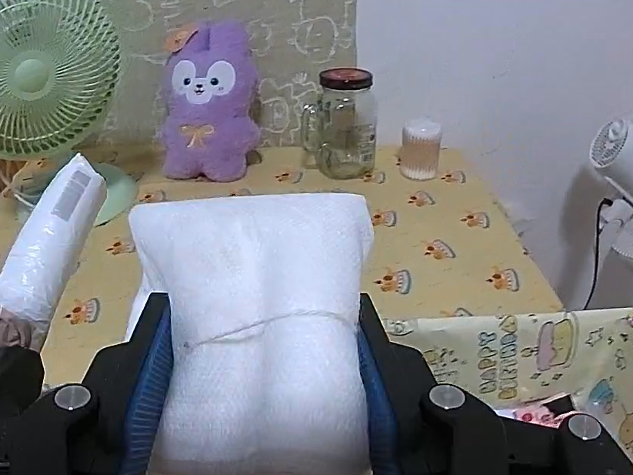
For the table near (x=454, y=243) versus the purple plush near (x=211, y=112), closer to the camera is the table.
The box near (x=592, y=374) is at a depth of 10.2 inches.
